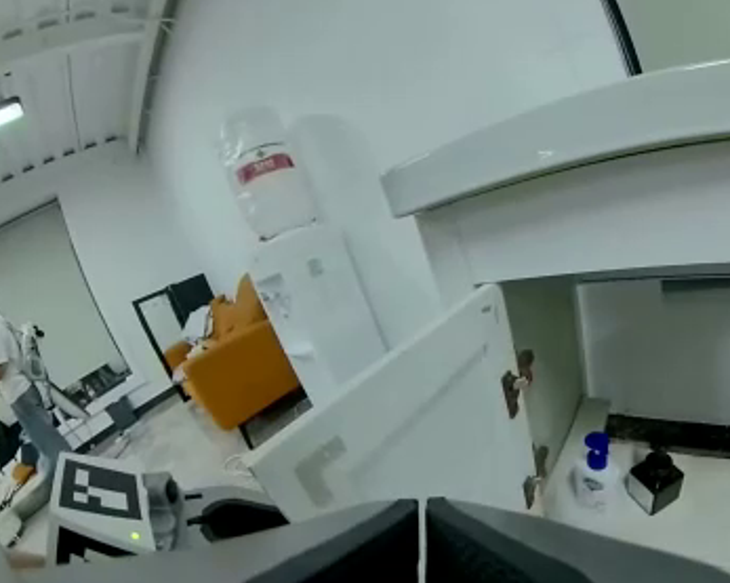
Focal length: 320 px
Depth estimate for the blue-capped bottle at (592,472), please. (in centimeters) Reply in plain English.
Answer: The camera sees the blue-capped bottle at (592,472) at a depth of 35.0 cm.
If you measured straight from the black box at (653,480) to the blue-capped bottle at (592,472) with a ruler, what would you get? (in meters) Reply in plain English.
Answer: From the black box at (653,480) to the blue-capped bottle at (592,472) it is 0.110 m.
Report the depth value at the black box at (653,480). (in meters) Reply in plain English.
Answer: The black box at (653,480) appears at a camera distance of 0.309 m.
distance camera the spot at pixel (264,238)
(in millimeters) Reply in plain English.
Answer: The spot at pixel (264,238) is at a depth of 1215 mm.
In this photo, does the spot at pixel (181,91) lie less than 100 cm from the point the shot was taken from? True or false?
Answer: False
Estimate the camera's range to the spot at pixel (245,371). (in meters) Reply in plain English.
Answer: From the lens, the spot at pixel (245,371) is about 1.555 m away.
